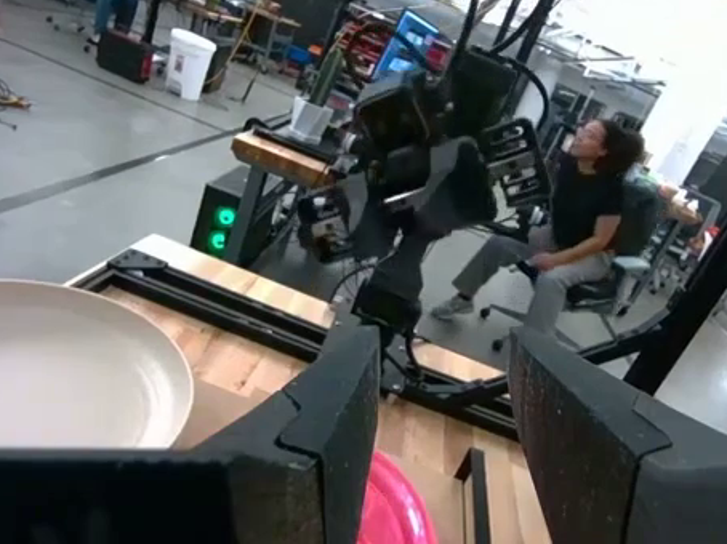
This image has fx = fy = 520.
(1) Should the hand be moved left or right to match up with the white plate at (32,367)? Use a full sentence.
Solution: For alignment with the white plate at (32,367), the direction of travel is left.
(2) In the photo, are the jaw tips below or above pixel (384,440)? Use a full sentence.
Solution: In the photo, the jaw tips are above pixel (384,440).
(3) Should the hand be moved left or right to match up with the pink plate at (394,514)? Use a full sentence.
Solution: For alignment with the pink plate at (394,514), the direction of travel is left.
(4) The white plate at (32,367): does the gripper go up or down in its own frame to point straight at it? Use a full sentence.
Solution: For pointing at the white plate at (32,367), the required vertical shift in gripper coordinates is down.
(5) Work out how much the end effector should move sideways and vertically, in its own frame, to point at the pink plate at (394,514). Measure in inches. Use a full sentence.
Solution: Aligning the claw with the pink plate at (394,514) in the gripper frame takes 0.7 inches to the left and 8.7 inches down.
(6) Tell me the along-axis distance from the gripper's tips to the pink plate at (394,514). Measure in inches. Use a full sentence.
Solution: Ignoring sideways offset, the pink plate at (394,514) is ahead of the fingertips along the approach axis by 6.6 inches.
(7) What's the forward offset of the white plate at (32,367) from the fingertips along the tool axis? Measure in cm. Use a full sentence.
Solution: Along where the gripper points, the separation between its tips and the white plate at (32,367) is 20.3 centimeters.
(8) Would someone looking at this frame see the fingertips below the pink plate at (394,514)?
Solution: No.
